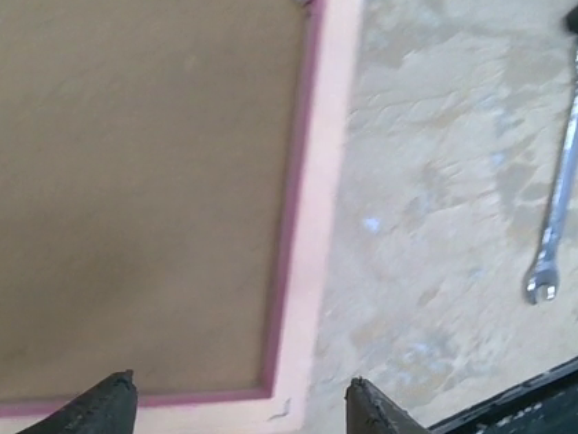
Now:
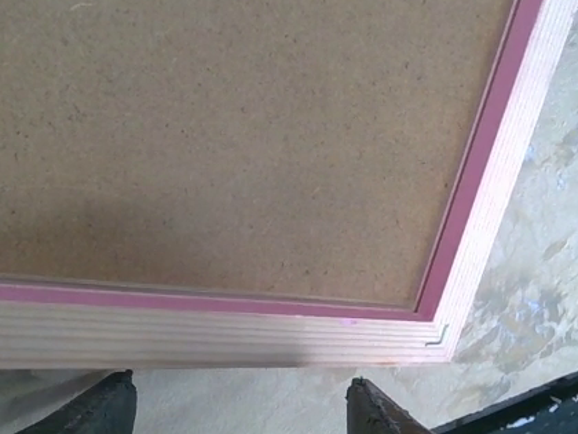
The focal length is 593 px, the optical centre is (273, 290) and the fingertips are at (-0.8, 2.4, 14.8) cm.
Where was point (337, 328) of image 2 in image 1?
[184, 414]
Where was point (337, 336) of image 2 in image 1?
[186, 420]
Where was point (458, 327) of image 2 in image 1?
[302, 397]
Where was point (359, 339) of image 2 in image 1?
[207, 420]
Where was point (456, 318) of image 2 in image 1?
[298, 391]
